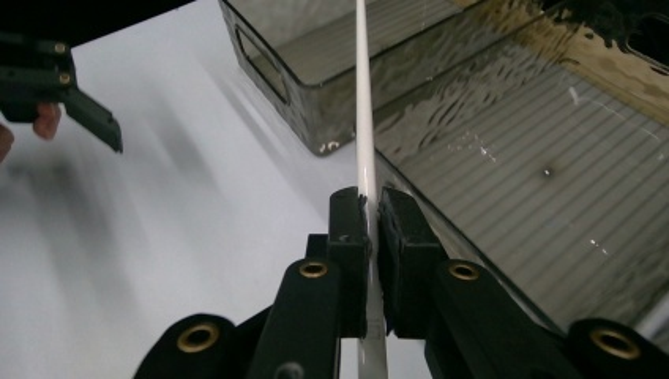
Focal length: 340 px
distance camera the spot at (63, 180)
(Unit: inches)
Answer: Approx. 11.3 inches.
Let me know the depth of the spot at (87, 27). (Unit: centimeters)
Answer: Approx. 41.4 centimeters.
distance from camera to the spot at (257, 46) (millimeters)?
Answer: Approx. 251 millimeters.
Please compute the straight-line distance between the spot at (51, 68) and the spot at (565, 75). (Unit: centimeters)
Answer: Approx. 40.2 centimeters.
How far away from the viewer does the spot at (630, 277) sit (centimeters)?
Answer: Approx. 21.6 centimeters.
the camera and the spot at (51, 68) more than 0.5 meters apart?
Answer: No.
